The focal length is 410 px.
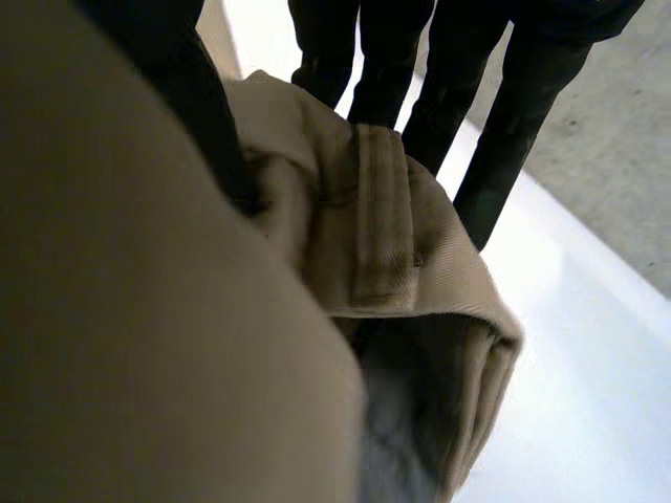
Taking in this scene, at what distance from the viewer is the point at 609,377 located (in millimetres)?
255

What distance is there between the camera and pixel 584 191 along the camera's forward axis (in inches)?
20.16

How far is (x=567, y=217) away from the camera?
1.641ft

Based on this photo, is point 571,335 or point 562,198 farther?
point 562,198

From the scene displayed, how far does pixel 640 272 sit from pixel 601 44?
275mm

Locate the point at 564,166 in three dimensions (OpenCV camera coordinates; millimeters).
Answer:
(293, -103, 516)

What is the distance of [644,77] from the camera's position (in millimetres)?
450

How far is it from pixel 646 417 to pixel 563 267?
13.2 centimetres

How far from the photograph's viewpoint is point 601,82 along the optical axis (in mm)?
471

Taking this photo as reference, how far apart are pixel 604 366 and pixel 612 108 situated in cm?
35.0

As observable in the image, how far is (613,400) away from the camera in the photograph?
239 mm

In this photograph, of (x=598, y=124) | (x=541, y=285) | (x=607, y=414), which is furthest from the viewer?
(x=598, y=124)

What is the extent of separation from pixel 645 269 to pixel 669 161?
0.130 m

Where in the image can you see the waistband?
[379,209]

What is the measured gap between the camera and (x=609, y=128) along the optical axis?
0.479 m

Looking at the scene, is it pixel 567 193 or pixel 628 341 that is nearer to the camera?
pixel 628 341

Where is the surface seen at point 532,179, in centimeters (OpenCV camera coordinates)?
(26.0, -8.9, 53.3)

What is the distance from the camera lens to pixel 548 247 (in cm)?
36.3
